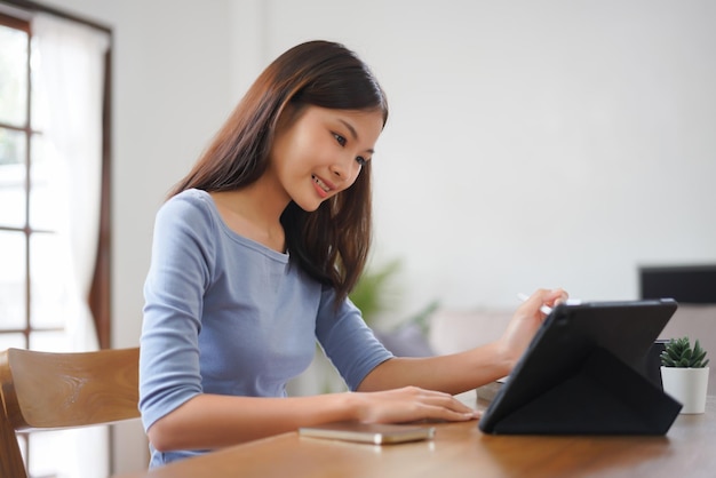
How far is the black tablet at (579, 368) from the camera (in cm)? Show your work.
Opposite edges: (485, 411), (681, 410)
Real size: about 23.2 cm
Apparent size = sqrt((681 - 485)^2 + (411 - 410)^2) = 196 px
Focal length: about 860 px
Depth = focal length * real size / apparent size = 860 * 23.2 / 196 = 101.8 cm
